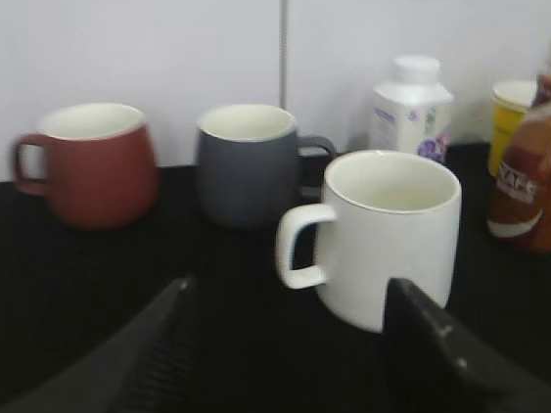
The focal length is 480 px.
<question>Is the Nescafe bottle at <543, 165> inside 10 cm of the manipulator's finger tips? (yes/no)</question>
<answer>No.</answer>
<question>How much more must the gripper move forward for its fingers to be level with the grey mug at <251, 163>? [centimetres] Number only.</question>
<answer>24.5</answer>
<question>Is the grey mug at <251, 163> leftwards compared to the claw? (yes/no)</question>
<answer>Yes.</answer>
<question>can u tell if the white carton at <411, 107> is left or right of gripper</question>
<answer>right</answer>
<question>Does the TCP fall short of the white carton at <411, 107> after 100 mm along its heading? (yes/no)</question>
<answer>Yes.</answer>
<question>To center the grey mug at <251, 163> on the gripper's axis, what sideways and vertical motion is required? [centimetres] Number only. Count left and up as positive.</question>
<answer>(+2.6, -4.0)</answer>
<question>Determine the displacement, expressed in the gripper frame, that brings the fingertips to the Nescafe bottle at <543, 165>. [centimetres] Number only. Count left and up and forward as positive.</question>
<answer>(-18.2, -3.5, +22.6)</answer>
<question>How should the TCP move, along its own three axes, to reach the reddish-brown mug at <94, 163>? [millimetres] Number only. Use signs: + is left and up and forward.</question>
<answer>(+144, -42, +247)</answer>
